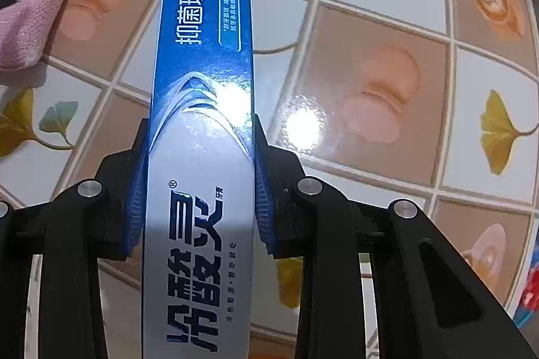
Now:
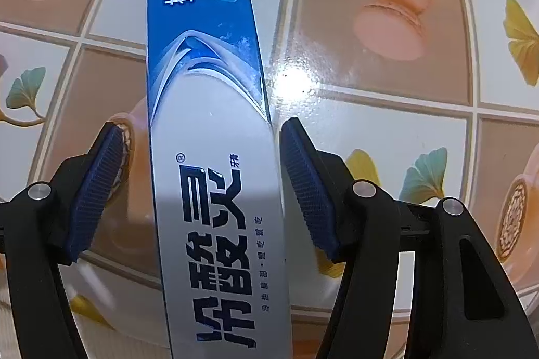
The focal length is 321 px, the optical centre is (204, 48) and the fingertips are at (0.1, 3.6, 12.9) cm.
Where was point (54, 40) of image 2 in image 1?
[88, 80]
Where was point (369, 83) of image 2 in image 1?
[345, 158]
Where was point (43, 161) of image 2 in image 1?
[68, 181]
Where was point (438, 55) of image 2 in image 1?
[412, 141]
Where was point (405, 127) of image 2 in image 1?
[368, 197]
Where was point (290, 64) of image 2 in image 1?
[283, 135]
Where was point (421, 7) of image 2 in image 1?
[407, 96]
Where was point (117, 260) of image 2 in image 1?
[118, 267]
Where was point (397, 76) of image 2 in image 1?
[371, 155]
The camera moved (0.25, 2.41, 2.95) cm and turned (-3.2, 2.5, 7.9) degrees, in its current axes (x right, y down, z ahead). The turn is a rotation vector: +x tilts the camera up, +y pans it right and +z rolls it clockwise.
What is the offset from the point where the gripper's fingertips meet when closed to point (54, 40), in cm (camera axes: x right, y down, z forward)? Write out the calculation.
In image 1: (88, 80)
Lens distortion: too large to triangulate
Depth: about 16.1 cm
Right of the camera: about -8.2 cm
Down from the camera: about -0.5 cm
Offset = (right, down, depth) - fingertips = (-8.2, -0.5, 16.1) - (0.1, 3.6, 12.9) = (-8.3, -4.1, 3.2) cm
Between the fingers? no
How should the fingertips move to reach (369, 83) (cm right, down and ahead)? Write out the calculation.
In image 1: (345, 158)
Lens distortion: too large to triangulate
Depth: about 12.5 cm
Right of the camera: about 7.1 cm
Down from the camera: about 1.5 cm
Offset = (right, down, depth) - fingertips = (7.1, 1.5, 12.5) - (0.1, 3.6, 12.9) = (7.0, -2.1, -0.4) cm
Between the fingers? no
